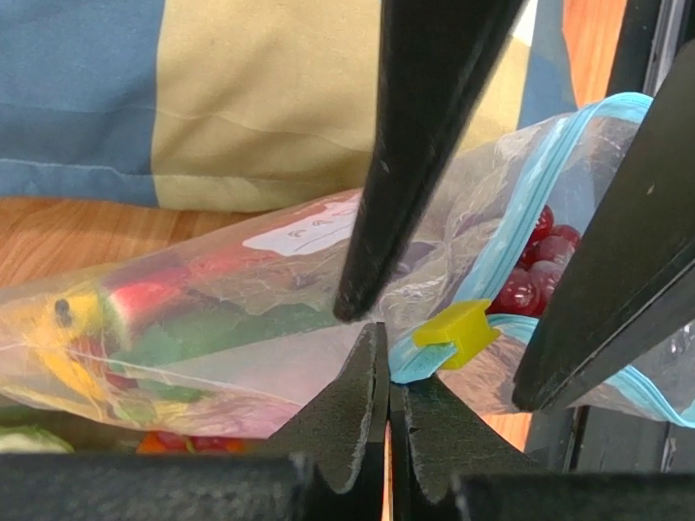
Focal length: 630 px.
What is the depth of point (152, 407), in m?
0.21
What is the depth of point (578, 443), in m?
0.45
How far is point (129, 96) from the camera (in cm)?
32.1
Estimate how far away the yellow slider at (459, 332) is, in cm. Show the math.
Actual size ≈ 1.0 cm
Endpoints: (442, 311), (477, 354)
Size in the image = √((477 - 442)² + (354 - 311)²) = 55 px
Distance from the camera = focal length · actual size / size in the image = 630 · 1.0 / 55 = 11.5 cm
